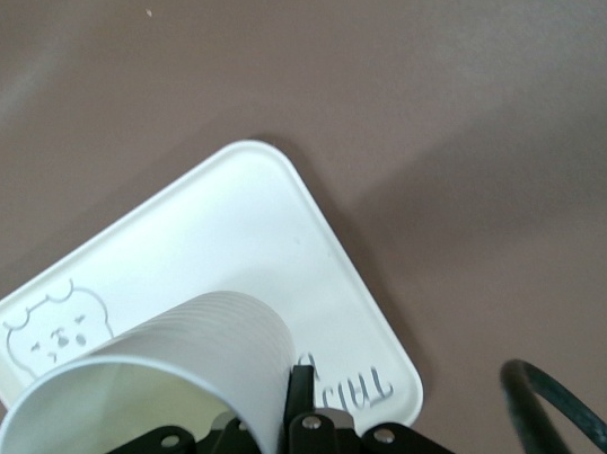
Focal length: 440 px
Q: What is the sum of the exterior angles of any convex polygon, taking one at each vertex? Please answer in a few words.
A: 360 degrees
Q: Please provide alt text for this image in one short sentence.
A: A black gripper at a white, ribbed cylindrical container above a white tray with a cartoon animal drawing.
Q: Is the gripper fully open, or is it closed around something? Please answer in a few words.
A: Apparently closed around an object
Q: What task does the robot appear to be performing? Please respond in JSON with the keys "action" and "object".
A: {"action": "grasping or placing", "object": "white cylindrical container"}
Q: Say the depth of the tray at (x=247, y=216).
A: 29.5 cm, roughly.
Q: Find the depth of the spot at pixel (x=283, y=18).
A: Its depth is about 26.9 cm.
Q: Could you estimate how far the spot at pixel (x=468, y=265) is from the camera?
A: That's 27.3 cm.
